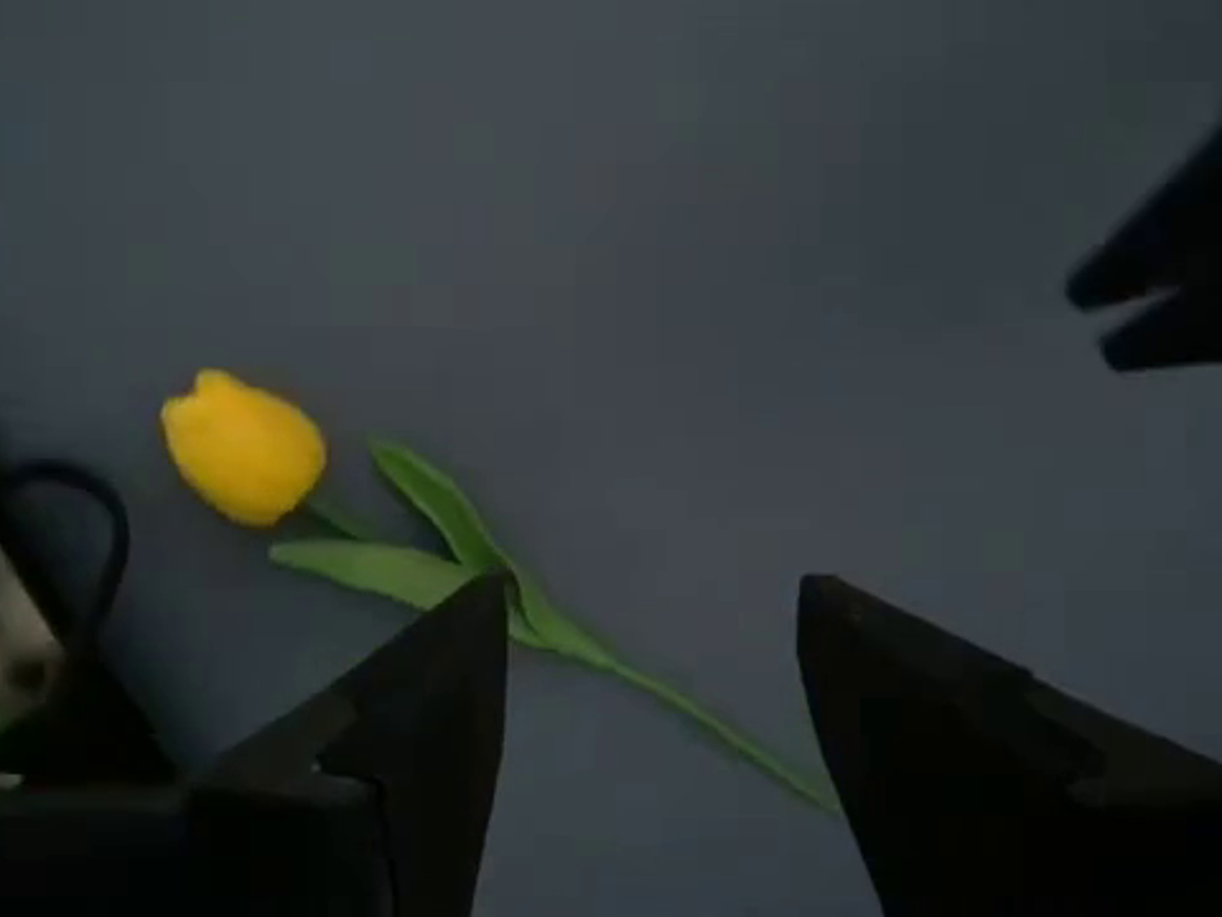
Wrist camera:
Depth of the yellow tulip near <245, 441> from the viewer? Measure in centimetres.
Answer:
23.5 centimetres.
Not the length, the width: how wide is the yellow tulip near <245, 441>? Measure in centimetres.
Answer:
4.3 centimetres.
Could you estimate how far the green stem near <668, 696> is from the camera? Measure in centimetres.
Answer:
30.1 centimetres.
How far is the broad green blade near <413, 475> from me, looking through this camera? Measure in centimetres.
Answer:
27.4 centimetres.
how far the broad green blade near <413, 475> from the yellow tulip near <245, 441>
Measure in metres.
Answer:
0.057 metres.
